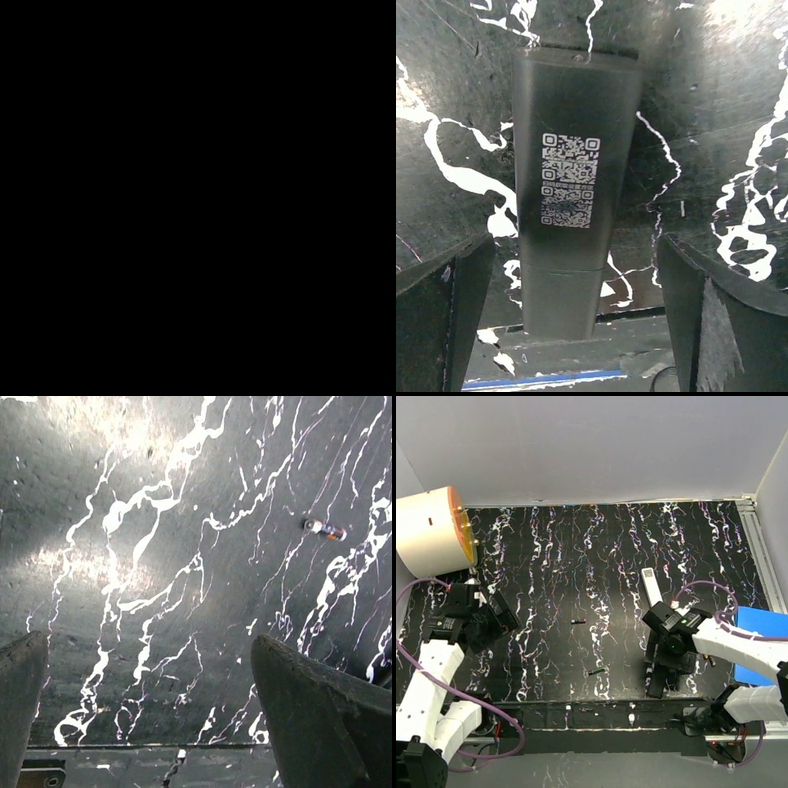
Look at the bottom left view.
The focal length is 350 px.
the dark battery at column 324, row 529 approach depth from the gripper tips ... 14.3 centimeters
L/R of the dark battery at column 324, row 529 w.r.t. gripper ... right
